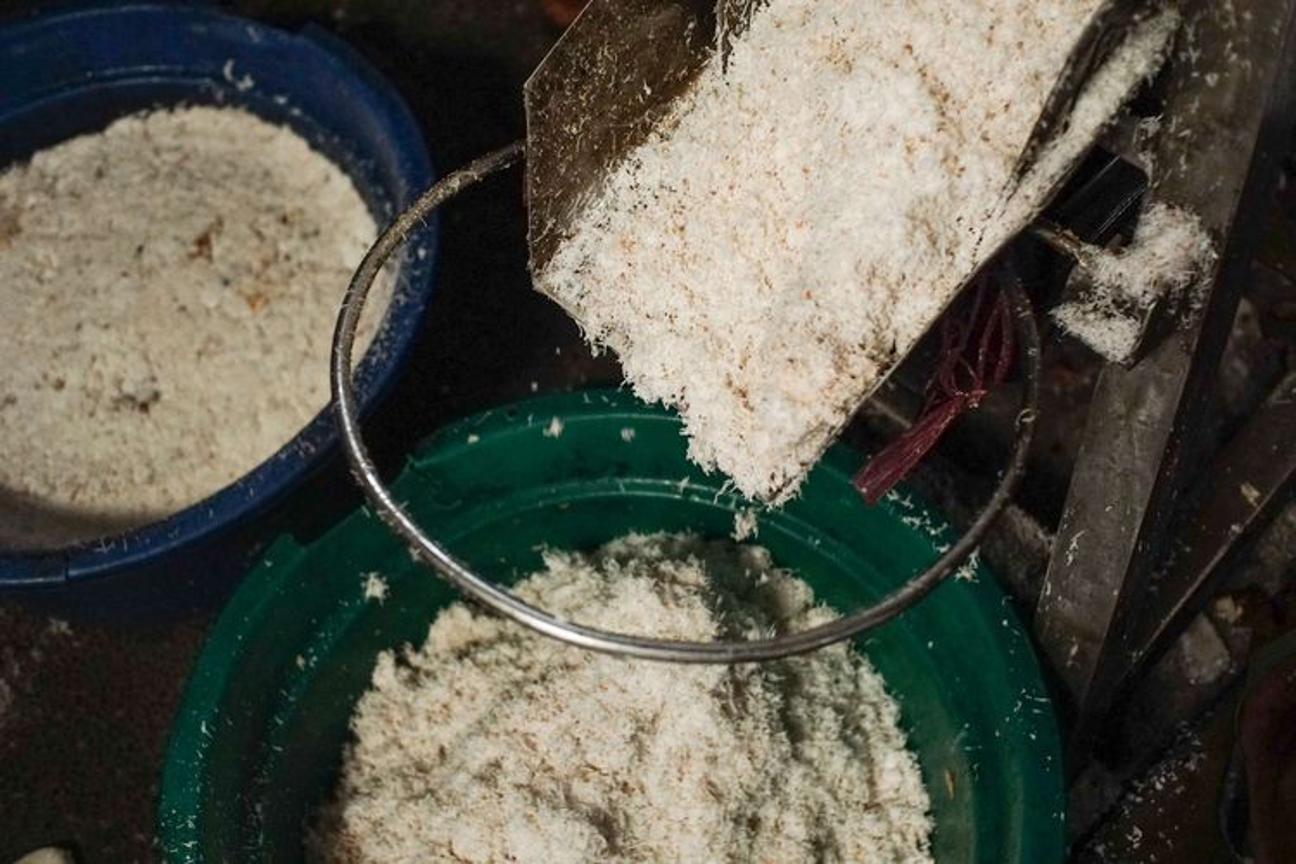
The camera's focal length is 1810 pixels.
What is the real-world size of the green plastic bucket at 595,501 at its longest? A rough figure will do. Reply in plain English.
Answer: Based on the photo, the length of the green plastic bucket at 595,501 is estimated at 45 cm.
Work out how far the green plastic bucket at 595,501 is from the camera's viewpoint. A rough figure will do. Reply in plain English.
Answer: Measured from the camera, the green plastic bucket at 595,501 is 108 cm away.
